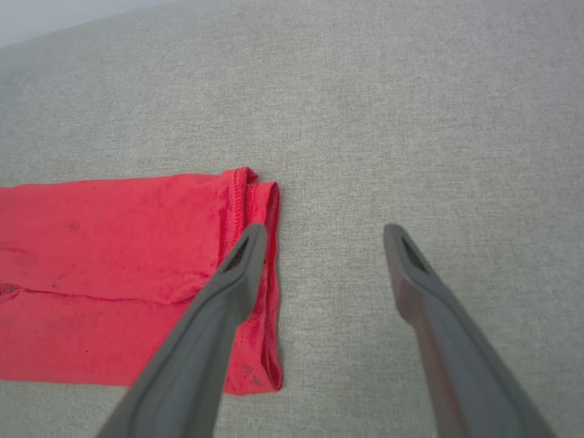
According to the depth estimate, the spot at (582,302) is 15 cm from the camera.
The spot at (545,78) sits 20 cm from the camera.
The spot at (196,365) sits 6 cm from the camera.
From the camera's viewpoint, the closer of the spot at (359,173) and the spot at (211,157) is the spot at (359,173).
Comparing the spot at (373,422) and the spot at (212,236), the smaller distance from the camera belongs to the spot at (373,422).
